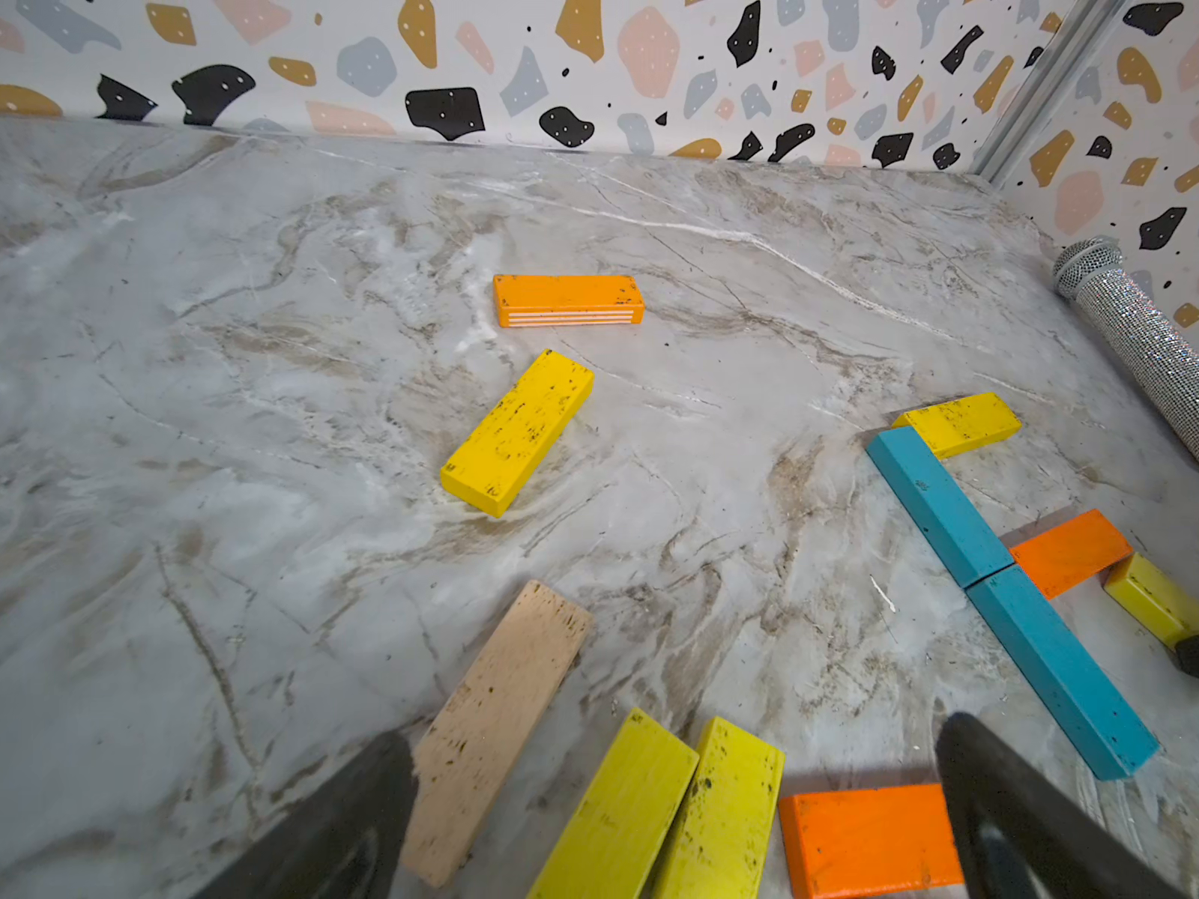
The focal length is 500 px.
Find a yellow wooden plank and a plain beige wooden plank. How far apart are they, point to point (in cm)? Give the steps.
Yellow wooden plank: at (602, 856), depth ≈ 15.7 cm
Plain beige wooden plank: at (467, 754), depth ≈ 16.4 cm
Offset across the image ≈ 5.2 cm
Depth offset = 16.4 − 15.7 = 0.7 cm
Straight-line distance = √(offset across the image² + depth offset²) = √(5.2² + 0.7²) = 5.2 cm
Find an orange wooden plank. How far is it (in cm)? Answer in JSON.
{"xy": [1062, 557], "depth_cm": 27.5}
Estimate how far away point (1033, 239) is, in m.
0.550
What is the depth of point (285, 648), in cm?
18.0
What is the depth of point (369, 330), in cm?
26.6
